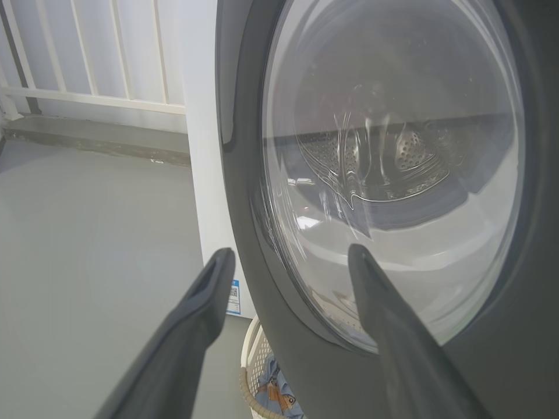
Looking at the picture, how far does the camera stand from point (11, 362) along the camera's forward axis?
53.9cm

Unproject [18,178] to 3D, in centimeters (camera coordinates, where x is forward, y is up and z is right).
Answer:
(112.2, 11.8, -98.8)

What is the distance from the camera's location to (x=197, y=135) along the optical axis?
0.44 metres

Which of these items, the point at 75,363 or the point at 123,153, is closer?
the point at 75,363

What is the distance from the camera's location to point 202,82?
1.318 feet

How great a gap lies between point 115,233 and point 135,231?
53 millimetres

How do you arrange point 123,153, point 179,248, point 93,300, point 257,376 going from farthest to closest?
point 123,153 > point 179,248 > point 93,300 > point 257,376

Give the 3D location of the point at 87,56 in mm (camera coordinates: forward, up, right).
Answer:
(1222, 645, -808)

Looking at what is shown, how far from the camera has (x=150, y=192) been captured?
109.7 centimetres

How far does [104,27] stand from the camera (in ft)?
3.76

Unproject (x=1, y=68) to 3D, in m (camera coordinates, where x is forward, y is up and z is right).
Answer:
(1.274, 0.621, -1.227)

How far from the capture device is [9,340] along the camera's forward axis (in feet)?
1.90

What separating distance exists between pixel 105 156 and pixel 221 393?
1209mm

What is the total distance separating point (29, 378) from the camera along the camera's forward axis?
20.38 inches

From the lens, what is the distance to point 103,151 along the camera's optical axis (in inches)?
52.07

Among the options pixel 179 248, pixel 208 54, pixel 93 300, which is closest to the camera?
pixel 208 54

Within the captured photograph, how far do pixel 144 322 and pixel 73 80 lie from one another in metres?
1.22

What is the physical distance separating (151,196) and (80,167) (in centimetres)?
41.1

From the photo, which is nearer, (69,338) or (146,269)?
(69,338)

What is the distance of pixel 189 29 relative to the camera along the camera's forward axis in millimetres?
377

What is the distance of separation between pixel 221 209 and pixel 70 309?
447 mm

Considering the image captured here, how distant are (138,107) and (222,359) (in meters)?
1.15

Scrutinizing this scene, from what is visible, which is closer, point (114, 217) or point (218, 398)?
point (218, 398)
